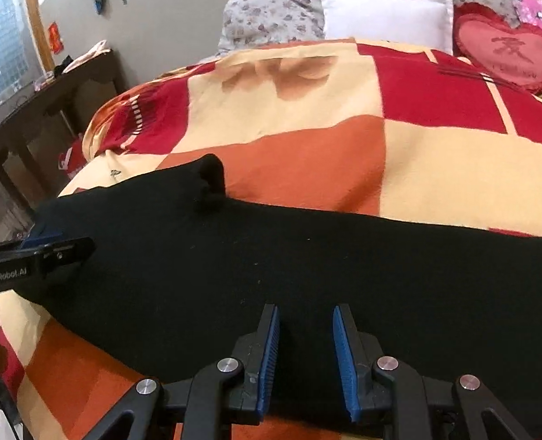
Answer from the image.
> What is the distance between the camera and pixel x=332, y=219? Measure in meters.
0.155 m.
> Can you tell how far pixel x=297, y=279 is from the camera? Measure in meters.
0.134 m.
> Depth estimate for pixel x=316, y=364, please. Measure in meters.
0.107 m.
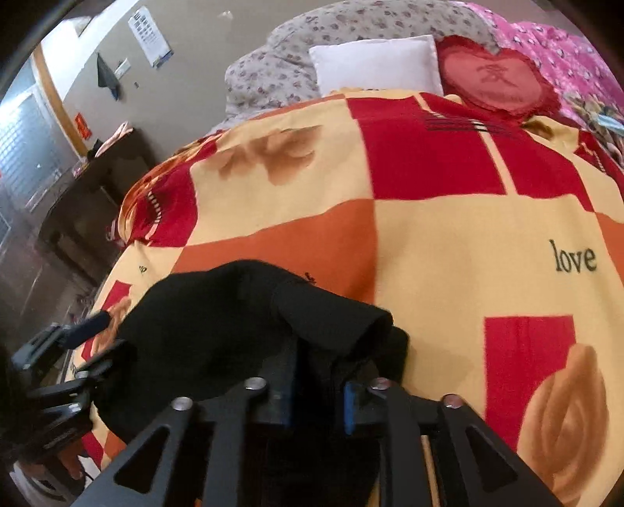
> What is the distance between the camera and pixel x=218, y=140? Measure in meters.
0.387 m.
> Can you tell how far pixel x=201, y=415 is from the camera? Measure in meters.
0.063 m.
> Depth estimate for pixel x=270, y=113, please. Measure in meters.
0.397 m.
